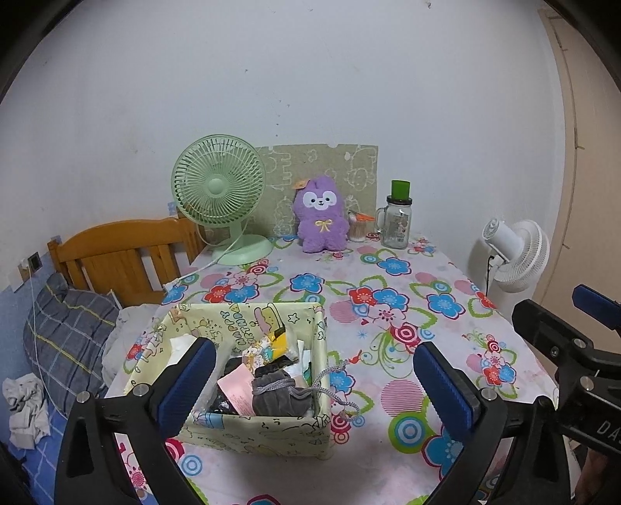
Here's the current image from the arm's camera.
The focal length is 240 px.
- For this image, is the camera closer to the pale yellow patterned fabric box at (x=248, y=431) or not, when compared with the green lid at (x=400, y=190)?
= yes
- For this image, is the camera closer to the grey drawstring pouch at (x=280, y=396) or not, when compared with the white floor fan at (x=516, y=253)?
= yes
- For this image, is the camera closer to the purple plush toy at (x=320, y=214) or not, when compared with the green desk fan at (x=219, y=194)?
= no
- For this image, is the camera closer to the small toothpick jar at (x=359, y=227) or not, when compared with the spot at (x=418, y=408)?
= no
